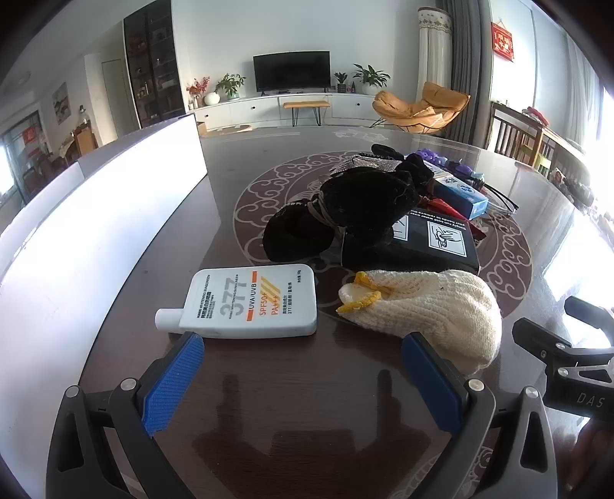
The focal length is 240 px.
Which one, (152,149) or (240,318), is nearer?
(240,318)

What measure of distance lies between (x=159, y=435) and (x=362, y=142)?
507 mm

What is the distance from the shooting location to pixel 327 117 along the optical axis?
2286 mm

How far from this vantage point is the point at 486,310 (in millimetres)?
96

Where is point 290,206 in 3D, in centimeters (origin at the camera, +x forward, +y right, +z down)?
(16.0, -0.7, -4.1)

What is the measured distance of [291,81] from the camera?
212.4 centimetres

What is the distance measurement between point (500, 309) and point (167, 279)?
28.4 centimetres

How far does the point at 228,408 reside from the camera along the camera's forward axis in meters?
0.113

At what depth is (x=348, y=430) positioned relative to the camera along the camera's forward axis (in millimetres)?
102

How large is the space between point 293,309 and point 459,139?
2783 millimetres

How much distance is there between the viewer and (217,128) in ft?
7.929

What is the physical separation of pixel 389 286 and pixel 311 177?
209mm

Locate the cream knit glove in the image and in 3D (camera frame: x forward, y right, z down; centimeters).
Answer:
(430,307), at (10.9, 6.7, 2.1)

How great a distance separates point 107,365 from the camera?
0.124 m

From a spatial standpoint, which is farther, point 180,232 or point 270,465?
point 180,232

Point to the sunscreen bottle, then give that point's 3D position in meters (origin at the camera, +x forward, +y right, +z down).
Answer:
(250, 305), at (0.142, -0.031, 0.024)

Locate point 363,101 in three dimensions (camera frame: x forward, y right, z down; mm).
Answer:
(2112, 702, -1849)

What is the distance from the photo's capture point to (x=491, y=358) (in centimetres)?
9.0

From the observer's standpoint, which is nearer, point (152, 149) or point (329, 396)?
point (329, 396)
